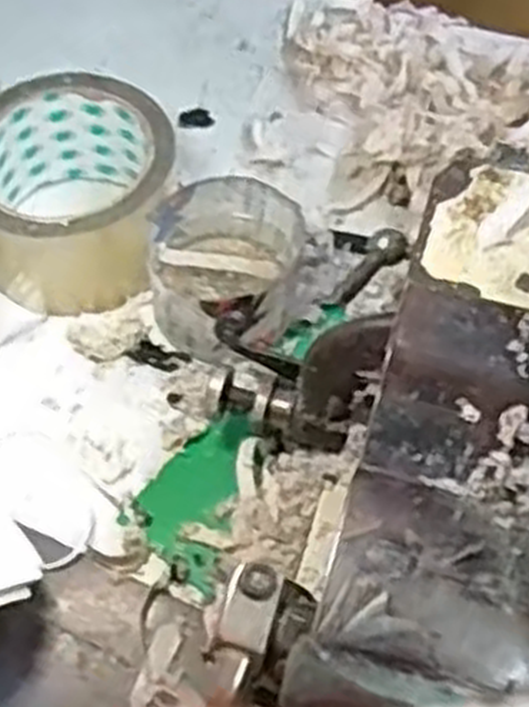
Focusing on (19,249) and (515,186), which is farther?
(19,249)

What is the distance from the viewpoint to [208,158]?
520 millimetres

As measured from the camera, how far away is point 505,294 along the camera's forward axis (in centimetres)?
30.5

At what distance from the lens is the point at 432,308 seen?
0.988 feet

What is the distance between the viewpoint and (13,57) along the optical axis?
0.565 meters

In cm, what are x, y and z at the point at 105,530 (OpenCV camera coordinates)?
(-6.6, 7.3, 40.4)

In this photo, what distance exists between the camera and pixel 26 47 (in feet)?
1.864

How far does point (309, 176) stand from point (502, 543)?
294 mm

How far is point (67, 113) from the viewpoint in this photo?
1.561ft

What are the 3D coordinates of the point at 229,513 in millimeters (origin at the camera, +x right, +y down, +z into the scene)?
(-15, 67, 410)

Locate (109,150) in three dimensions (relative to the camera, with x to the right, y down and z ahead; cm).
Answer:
(-7.9, -10.3, 49.4)

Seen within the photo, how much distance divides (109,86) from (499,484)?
28.4cm

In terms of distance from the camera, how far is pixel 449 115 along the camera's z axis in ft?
1.666

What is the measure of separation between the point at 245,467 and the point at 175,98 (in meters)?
0.236

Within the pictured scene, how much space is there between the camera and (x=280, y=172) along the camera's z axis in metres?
0.514

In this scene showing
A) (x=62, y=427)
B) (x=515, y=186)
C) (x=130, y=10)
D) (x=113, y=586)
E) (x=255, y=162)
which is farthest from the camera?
(x=130, y=10)

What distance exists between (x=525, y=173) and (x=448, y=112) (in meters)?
0.190

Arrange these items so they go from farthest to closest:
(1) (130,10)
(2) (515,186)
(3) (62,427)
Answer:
(1) (130,10) > (3) (62,427) > (2) (515,186)

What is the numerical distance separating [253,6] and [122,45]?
0.269ft

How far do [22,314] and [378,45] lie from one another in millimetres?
256

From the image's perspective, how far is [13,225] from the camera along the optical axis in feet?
1.376

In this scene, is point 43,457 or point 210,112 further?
point 210,112

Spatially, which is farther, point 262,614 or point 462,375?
point 462,375
